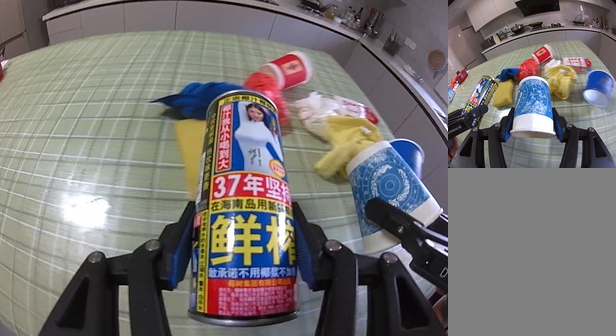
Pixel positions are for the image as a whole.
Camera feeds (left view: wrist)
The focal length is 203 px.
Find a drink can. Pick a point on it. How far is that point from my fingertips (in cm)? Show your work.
Where the fingertips would meet: pixel (241, 207), depth ~ 13.1 cm
Drink can: pixel (244, 194), depth ~ 8.5 cm
Ahead = object depth - fingertip depth = 8.5 - 13.1 = -4.6 cm
Right of the fingertips ~ 0.1 cm
Down from the fingertips ~ -1.8 cm
Straight-line distance = sqrt(ahead**2 + right**2 + down**2) = sqrt((-4.6)**2 + 0.1**2 + (-1.8)**2) = 4.9 cm
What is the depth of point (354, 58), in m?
1.570
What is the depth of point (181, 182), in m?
0.206
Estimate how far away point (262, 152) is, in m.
0.101
